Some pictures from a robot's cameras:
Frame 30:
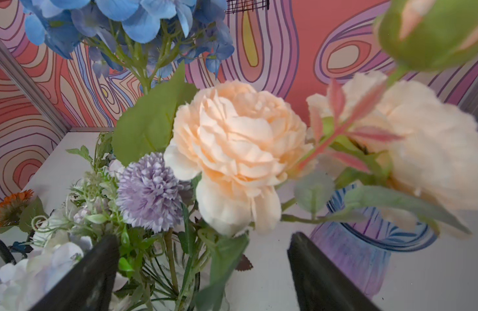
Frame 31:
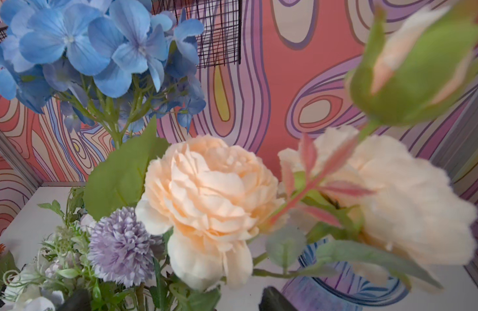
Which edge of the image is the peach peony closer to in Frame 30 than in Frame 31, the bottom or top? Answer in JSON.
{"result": "top"}
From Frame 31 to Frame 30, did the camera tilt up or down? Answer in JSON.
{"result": "down"}
